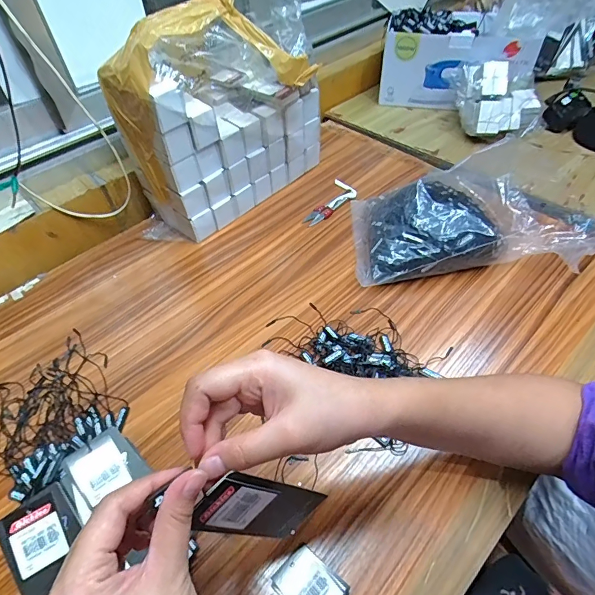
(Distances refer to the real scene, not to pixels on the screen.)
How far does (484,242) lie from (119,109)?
0.487 meters

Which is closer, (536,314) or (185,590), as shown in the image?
(185,590)

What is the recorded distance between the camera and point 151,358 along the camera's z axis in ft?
1.537

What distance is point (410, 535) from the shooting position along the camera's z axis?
0.343m

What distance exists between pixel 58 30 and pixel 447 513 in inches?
27.92

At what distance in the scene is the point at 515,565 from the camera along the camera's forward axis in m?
0.408

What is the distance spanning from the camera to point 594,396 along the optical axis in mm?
307

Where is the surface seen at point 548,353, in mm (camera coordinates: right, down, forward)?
(285, 64, 447)

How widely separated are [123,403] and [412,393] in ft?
1.050

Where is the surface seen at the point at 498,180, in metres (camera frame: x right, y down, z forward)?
(0.250, -0.145, 0.489)

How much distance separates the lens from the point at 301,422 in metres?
0.219

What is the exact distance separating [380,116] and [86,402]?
2.496ft

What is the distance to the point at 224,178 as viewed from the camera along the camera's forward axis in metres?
0.566

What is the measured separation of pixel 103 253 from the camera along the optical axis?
590 millimetres

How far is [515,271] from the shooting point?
1.720ft

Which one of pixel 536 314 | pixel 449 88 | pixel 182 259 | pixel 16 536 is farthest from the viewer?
pixel 449 88

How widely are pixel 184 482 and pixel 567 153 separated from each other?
31.23 inches

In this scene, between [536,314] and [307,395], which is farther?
[536,314]

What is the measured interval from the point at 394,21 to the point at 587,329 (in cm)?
67.7

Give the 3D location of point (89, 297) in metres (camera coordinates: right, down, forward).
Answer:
(-0.283, 0.000, 0.537)

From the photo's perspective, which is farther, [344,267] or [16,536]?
[344,267]

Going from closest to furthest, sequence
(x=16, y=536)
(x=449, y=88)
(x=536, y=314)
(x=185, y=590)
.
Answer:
(x=185, y=590)
(x=16, y=536)
(x=536, y=314)
(x=449, y=88)

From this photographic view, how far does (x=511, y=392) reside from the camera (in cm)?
29.8
